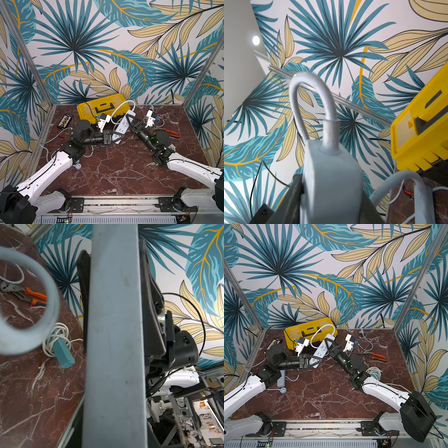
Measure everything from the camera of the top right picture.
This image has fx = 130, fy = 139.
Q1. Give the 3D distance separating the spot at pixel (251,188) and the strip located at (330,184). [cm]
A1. Around 73.2 cm.

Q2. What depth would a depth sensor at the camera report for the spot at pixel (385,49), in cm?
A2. Around 49.4 cm.

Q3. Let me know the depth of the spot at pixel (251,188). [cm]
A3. Around 58.1 cm.

